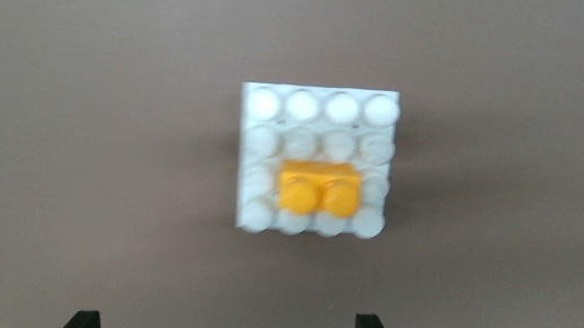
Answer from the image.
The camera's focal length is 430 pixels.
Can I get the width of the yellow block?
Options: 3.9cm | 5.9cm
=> 3.9cm
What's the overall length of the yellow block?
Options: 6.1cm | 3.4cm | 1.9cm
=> 6.1cm
